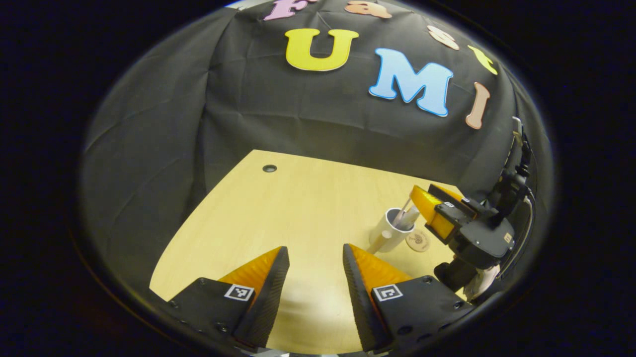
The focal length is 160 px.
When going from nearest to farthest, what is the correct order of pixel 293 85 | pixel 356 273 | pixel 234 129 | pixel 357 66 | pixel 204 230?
pixel 356 273
pixel 204 230
pixel 357 66
pixel 293 85
pixel 234 129

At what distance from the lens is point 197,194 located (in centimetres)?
79.7

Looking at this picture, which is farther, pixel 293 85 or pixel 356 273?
pixel 293 85

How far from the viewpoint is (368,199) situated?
1.752 ft

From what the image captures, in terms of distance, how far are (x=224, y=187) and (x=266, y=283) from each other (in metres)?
0.492

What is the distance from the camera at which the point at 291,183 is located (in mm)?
548

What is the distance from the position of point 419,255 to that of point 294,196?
439 mm

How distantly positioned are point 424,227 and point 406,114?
56.0 cm

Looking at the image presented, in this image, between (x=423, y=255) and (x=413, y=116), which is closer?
(x=423, y=255)

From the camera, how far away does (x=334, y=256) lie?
32.5 cm

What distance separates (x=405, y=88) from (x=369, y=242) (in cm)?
72.7

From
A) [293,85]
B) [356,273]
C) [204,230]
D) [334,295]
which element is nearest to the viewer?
[356,273]

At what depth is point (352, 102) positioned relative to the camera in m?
0.629

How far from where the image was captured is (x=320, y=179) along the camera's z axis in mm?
596

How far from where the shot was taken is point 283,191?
504mm

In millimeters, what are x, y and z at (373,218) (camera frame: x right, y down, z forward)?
(172, 133, 453)

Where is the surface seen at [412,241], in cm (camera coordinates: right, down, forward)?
(28.1, 20.9, 37.8)

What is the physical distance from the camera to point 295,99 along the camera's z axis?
26.15 inches

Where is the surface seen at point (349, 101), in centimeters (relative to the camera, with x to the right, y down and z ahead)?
(14.1, -41.3, 62.9)

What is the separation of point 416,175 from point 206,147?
4.183 feet

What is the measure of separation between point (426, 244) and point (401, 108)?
64.0cm

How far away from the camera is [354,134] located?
716mm

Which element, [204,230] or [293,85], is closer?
[204,230]
